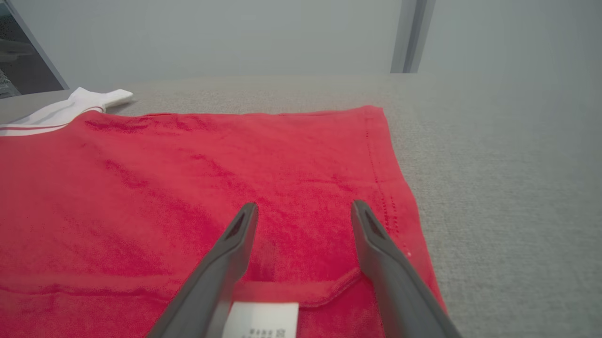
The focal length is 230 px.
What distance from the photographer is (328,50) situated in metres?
0.549

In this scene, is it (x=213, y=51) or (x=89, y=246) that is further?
(x=213, y=51)

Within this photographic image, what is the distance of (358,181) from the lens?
14.6 centimetres

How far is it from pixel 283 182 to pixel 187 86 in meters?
0.233

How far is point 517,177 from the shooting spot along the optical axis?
147 mm

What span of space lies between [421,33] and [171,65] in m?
0.621

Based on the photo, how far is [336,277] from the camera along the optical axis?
0.105 meters

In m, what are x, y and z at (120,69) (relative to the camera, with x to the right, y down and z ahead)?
(-0.498, -0.331, 0.624)

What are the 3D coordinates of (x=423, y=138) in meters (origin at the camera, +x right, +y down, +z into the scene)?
(0.096, -0.039, 0.180)

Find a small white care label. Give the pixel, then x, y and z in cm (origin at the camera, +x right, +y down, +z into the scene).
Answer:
(266, 321), at (-1.2, 4.7, 8.1)

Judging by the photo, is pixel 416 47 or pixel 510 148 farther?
pixel 416 47

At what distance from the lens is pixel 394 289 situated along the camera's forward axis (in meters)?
0.065

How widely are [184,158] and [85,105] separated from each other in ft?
0.532

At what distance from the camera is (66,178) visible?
16.3cm

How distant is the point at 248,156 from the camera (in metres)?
0.165

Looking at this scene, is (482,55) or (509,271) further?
(482,55)

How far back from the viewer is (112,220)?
135mm

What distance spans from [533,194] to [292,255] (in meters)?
0.151
